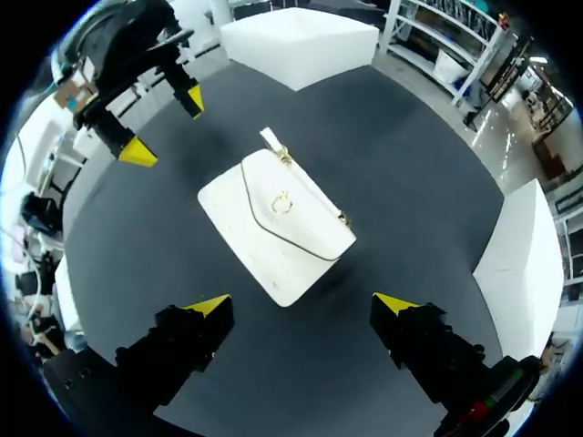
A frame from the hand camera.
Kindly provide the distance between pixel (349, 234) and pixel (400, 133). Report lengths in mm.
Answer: 282 mm
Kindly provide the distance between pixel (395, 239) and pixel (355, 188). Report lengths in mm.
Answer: 110 mm
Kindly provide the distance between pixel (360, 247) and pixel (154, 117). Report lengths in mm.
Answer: 653 mm
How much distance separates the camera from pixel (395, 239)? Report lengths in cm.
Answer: 28.9 cm
